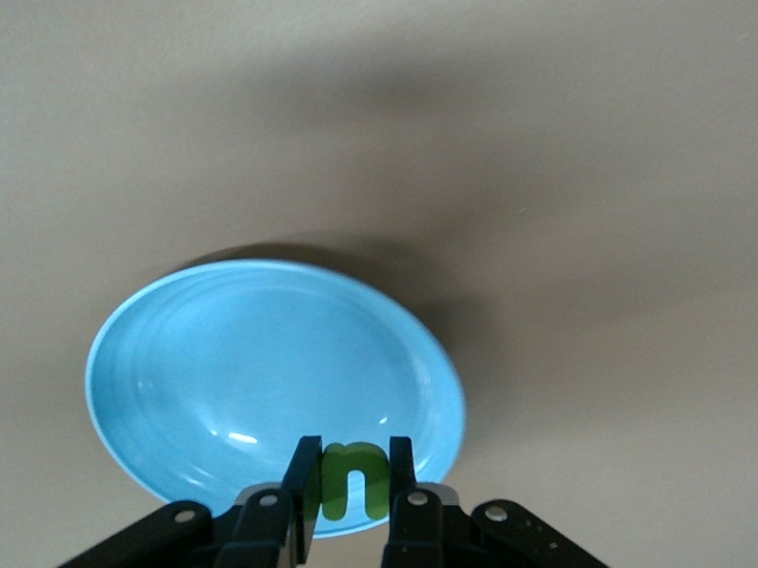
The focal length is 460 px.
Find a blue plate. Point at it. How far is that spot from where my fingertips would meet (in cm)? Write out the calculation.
Where the fingertips would meet: pixel (353, 462), depth ≈ 16.4 cm
Blue plate: pixel (232, 360), depth ≈ 25.0 cm
Ahead = object depth - fingertip depth = 25.0 - 16.4 = 8.6 cm
Right of the fingertips ≈ -7.2 cm
Down from the fingertips ≈ -2.3 cm
Total distance = √(ahead² + right² + down²) = √(8.6² + (-7.2)² + (-2.3)²) = 11.4 cm
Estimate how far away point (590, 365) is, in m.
0.258
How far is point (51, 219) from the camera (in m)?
0.217
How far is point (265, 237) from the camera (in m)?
0.223
